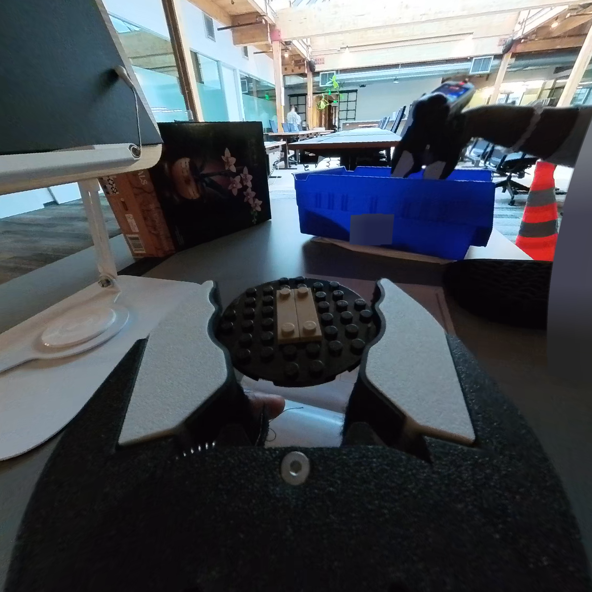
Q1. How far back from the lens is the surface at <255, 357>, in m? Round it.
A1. 0.09 m

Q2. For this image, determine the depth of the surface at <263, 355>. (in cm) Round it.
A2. 9 cm

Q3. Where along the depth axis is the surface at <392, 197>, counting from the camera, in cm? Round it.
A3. 35 cm

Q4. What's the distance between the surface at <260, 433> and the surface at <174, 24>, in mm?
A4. 4913 mm

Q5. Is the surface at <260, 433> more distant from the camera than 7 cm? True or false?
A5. true

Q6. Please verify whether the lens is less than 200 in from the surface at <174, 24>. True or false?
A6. true

